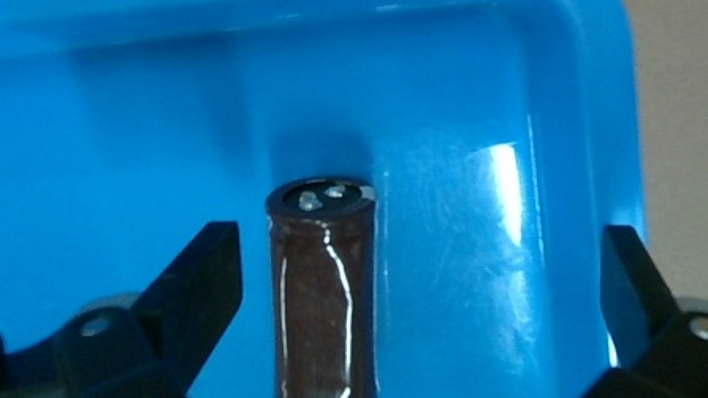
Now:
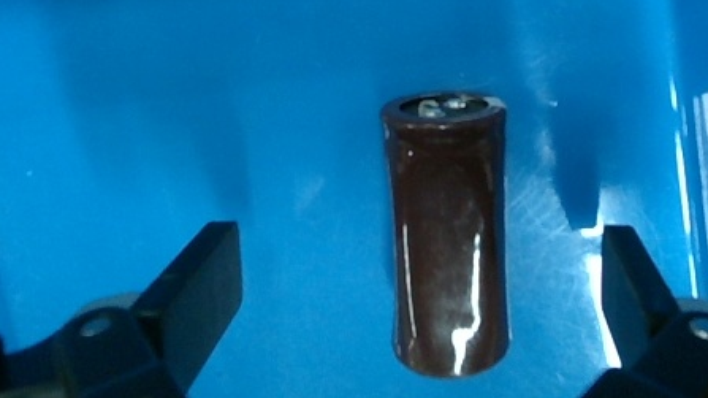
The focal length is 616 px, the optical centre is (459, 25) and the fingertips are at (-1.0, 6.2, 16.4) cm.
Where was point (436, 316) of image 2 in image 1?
[307, 380]
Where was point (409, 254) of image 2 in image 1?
[285, 326]
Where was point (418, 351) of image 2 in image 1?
out of view
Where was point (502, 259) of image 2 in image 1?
[369, 329]
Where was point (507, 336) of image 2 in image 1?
[374, 390]
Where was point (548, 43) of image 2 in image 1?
[427, 130]
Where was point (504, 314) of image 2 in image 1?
[371, 375]
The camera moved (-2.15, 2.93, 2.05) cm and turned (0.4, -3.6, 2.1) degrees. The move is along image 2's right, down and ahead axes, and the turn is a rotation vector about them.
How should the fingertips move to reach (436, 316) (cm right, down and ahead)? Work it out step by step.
In image 1: (307, 380)
Lens distortion: small
Corrected for the turn = (307, 380) rotated by (-0.4, 3.6, -2.1) degrees = (360, 386)
Shift in x = 360 - 436 = -76 px
Pixels from centre = 360 - 459 = -99 px
Depth = (focal length × move right - pixels from centre × move ahead) / shift = (616 × (-2.15) - (-99) × 2.05) / (-76) = (-1324.4 - (-202.95)) / (-76) = -1121.45 / (-76) = 14.8 cm
Right of the camera = (x - centre x) × depth / focal length = (436 - 459) × 14.8 / 616 = -0.6 cm
Down from the camera = (y - centre y) × depth / focal length = (316 - 25) × 14.8 / 616 = 7.0 cm
From the fingertips = (right, down, depth) - fingertips = (-0.6, 7.0, 14.8) - (-1.0, 6.2, 16.4) = (0.4, 0.8, -1.6) cm
Between the fingers? yes
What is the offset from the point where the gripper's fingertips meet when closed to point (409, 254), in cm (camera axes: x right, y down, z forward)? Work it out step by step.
In image 1: (285, 326)
Lens distortion: small
Corrected for the turn = (285, 326) rotated by (-0.4, 3.6, -2.1) degrees = (337, 332)
Shift in y = 332 - 254 = 78 px
Pixels from centre = 332 - 25 = 307 px
Depth = (focal length × move down - pixels from centre × move ahead) / shift = (616 × 2.93 - 307 × 2.05) / 78 = (1804.88 - 629.35) / 78 = 1175.53 / 78 = 15.1 cm
Right of the camera = (x - centre x) × depth / focal length = (409 - 459) × 15.1 / 616 = -1.2 cm
Down from the camera = (y - centre y) × depth / focal length = (254 - 25) × 15.1 / 616 = 5.6 cm
From the fingertips = (right, down, depth) - fingertips = (-1.2, 5.6, 15.1) - (-1.0, 6.2, 16.4) = (-0.2, -0.6, -1.3) cm
Between the fingers? yes
